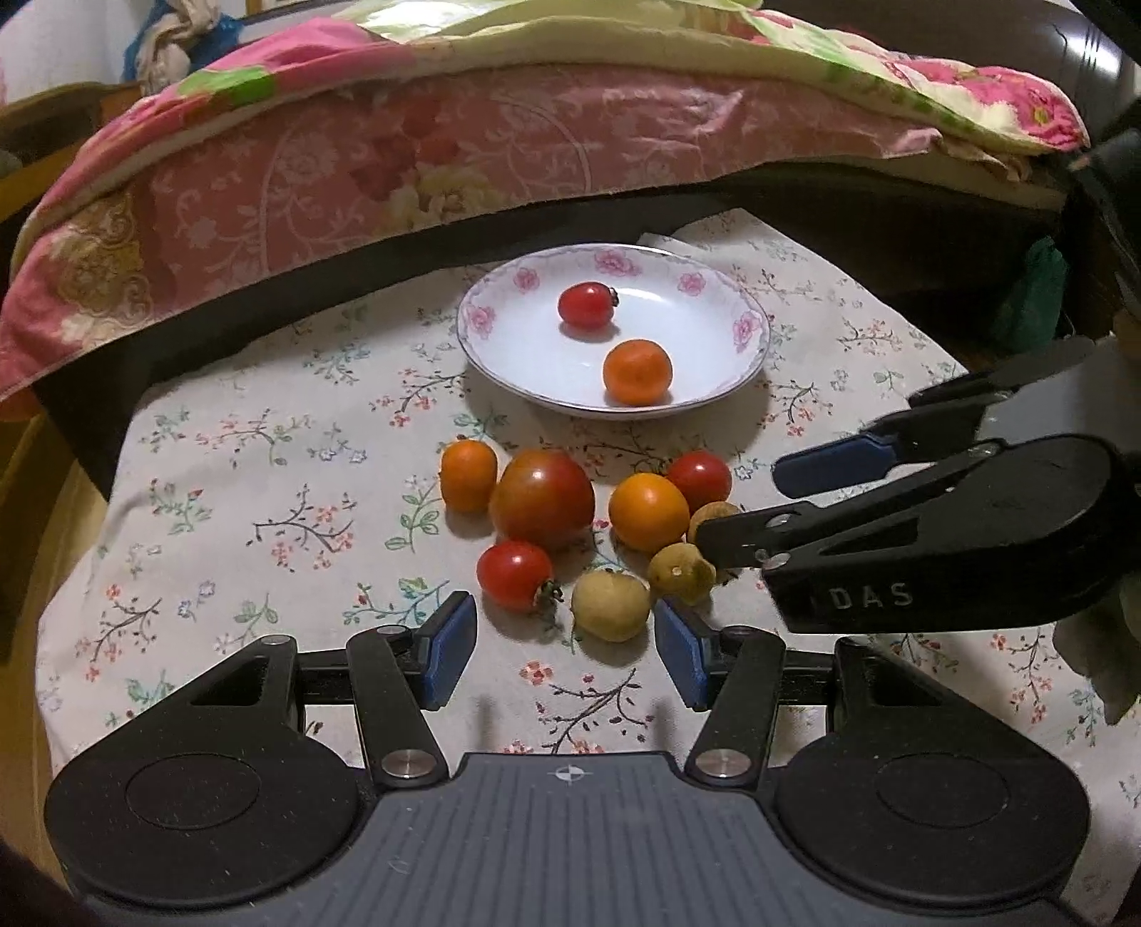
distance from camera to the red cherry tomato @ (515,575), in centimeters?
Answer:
approx. 19.5cm
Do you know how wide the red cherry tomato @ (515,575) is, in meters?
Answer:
approx. 0.027m
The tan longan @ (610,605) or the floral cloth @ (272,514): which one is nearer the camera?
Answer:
the tan longan
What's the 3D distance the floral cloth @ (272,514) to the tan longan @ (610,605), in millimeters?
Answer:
approx. 173mm
